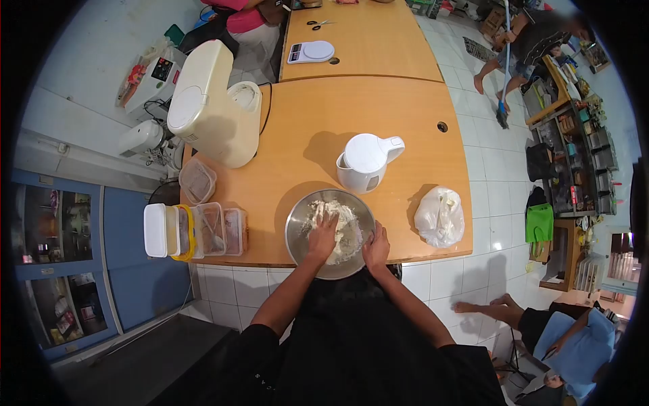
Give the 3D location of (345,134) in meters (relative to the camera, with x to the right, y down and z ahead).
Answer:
(0.059, -0.273, 0.713)

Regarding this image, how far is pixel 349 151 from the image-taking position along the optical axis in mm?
495

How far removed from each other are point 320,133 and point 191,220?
0.546m

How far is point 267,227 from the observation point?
706 mm

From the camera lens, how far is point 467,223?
2.155 ft

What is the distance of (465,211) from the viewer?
0.653 meters

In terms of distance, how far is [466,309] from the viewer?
1231 millimetres

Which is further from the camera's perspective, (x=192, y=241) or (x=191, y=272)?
(x=191, y=272)

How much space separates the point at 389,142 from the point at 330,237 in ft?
1.019

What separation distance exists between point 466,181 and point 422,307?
1.749 ft

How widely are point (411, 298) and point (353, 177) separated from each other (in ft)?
1.332

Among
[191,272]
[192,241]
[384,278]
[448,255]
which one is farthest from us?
[191,272]

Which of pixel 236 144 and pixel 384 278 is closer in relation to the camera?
pixel 384 278

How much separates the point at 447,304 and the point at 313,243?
4.307 feet

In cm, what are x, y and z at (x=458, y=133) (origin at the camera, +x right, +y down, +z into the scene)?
(52.3, -31.2, 67.9)

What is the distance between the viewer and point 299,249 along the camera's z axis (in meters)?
0.640

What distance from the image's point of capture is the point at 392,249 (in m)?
0.686

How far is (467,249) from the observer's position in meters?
0.658

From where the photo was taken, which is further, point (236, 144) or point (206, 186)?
point (206, 186)

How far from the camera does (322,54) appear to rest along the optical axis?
2.300 ft

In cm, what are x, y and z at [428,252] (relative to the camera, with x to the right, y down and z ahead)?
(34.6, 14.5, 65.8)

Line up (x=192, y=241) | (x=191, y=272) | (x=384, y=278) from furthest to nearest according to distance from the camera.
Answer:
(x=191, y=272) > (x=192, y=241) > (x=384, y=278)

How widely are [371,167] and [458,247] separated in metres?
0.486
